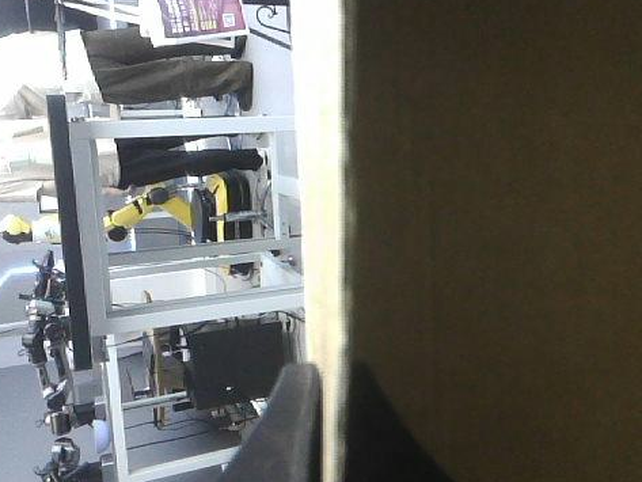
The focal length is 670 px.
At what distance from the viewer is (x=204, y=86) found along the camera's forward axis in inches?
119.91

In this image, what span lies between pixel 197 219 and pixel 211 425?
1013 millimetres

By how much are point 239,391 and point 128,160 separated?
3.692 ft

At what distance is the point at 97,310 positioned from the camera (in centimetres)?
149.5

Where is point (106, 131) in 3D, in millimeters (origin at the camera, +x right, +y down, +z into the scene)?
(-524, -270, 1645)

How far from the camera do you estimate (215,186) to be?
3.274m

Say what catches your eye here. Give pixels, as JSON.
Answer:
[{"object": "board", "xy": [544, 213]}]

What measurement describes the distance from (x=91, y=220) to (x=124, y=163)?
1458 millimetres

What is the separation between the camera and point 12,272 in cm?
370.4

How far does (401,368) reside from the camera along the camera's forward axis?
0.095 meters

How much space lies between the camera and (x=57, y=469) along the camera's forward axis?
251.3cm

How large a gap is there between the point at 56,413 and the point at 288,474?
2.635 meters

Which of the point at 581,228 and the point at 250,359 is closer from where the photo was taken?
the point at 581,228

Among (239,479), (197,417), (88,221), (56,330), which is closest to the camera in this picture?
(239,479)

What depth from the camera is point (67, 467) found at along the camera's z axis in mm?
2521

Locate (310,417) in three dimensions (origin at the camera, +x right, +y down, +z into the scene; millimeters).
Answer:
(-2, 25, 96)

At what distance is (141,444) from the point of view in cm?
316.6

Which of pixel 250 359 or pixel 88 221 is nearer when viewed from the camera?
pixel 88 221
